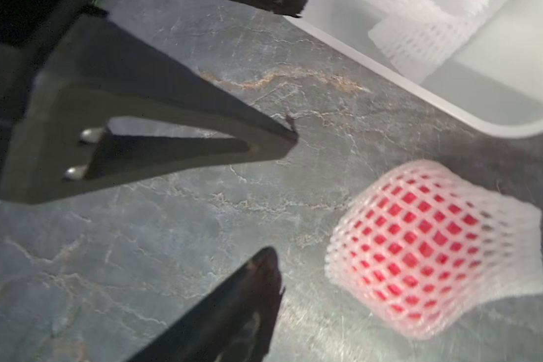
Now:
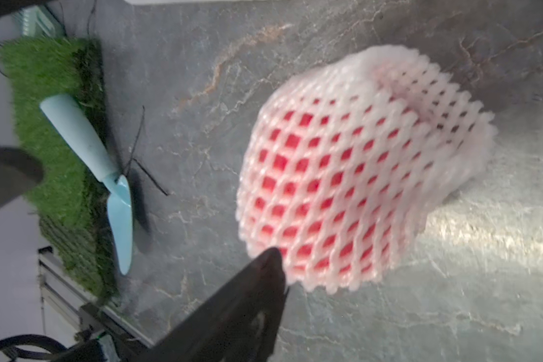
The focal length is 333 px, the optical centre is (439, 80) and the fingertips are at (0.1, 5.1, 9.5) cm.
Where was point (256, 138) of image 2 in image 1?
[389, 195]
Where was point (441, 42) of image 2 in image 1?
[485, 174]
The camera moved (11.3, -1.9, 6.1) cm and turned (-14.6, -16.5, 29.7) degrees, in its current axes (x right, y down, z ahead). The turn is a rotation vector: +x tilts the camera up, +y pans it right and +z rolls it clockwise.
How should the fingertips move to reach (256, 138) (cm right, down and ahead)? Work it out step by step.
Same point in image 1: (389, 195)
Lens distortion: small
Corrected for the turn = (389, 195) rotated by (14.6, 16.5, -29.7) degrees = (522, 95)
Disparity in x = 522 − 256 = 266 px
Pixels from centre = 522 − 439 = 83 px
Depth = (focal length × move right − pixels from centre × move ahead) / disparity = (333 × 11.3 − 83 × 6.1) / 266 = (3762.9 − 506.3) / 266 = 3256.6 / 266 = 12.2 cm
Right of the camera = (x − centre x) × depth / focal length = (256 − 439) × 12.2 / 333 = -6.7 cm
Down from the camera = (y − centre y) × depth / focal length = (138 − 80) × 12.2 / 333 = 2.1 cm
Offset = (right, down, depth) − fingertips = (-6.7, 2.1, 12.2) − (0.1, 5.1, 9.5) = (-6.8, -3.0, 2.7) cm
Between the fingers? no
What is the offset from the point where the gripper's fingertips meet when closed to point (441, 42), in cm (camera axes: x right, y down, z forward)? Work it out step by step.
Same point in image 1: (485, 174)
Lens distortion: small
Corrected for the turn = (485, 174) rotated by (14.6, 16.5, -29.7) degrees = (606, 32)
Disparity in x = 606 − 441 = 165 px
Pixels from centre = 606 − 439 = 167 px
Depth = (focal length × move right − pixels from centre × move ahead) / disparity = (333 × 11.3 − 167 × 6.1) / 165 = (3762.9 − 1018.7) / 165 = 2744.2 / 165 = 16.6 cm
Right of the camera = (x − centre x) × depth / focal length = (441 − 439) × 16.6 / 333 = 0.1 cm
Down from the camera = (y − centre y) × depth / focal length = (42 − 80) × 16.6 / 333 = -1.9 cm
Offset = (right, down, depth) − fingertips = (0.1, -1.9, 16.6) − (0.1, 5.1, 9.5) = (0.0, -7.0, 7.1) cm
Between the fingers? no
